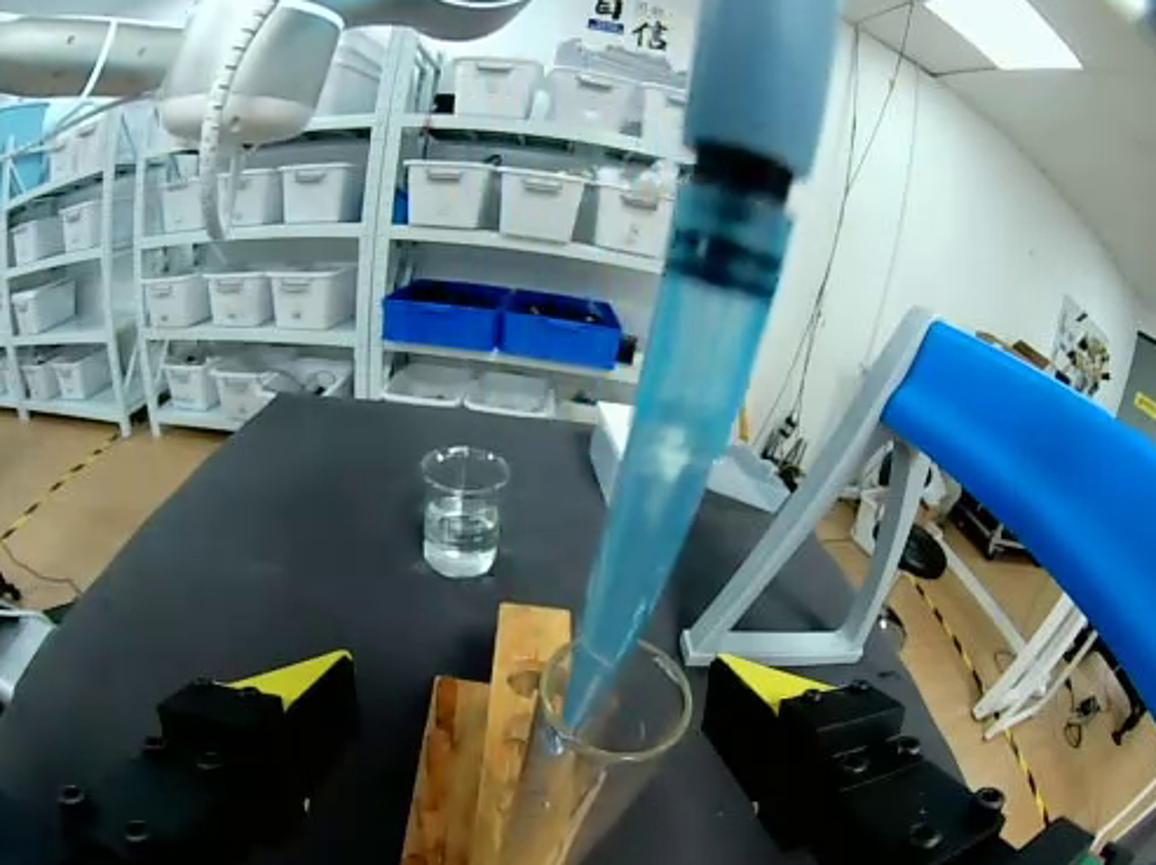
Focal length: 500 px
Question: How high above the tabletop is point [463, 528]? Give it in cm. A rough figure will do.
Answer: 5

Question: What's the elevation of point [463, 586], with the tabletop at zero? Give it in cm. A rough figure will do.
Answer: 0

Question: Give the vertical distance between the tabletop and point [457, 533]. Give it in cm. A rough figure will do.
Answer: 4

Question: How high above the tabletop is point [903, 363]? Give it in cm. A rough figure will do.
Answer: 23

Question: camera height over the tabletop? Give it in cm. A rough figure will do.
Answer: 26

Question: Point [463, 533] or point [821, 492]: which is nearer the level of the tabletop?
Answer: point [463, 533]

